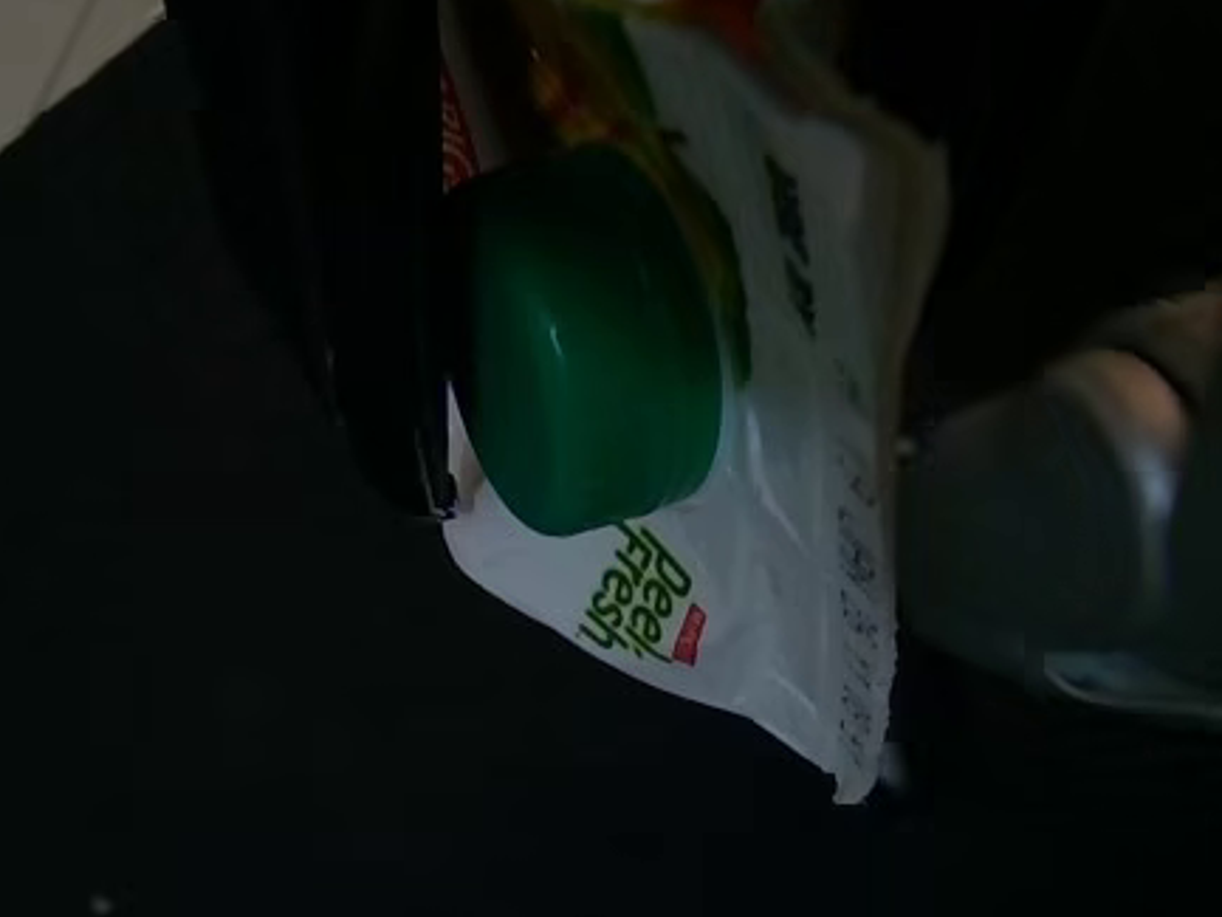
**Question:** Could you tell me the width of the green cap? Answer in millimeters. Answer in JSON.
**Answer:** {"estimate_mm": 21}

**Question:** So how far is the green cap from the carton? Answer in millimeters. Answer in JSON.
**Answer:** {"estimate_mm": 13}

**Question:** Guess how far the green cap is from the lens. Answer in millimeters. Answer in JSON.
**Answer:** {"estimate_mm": 76}

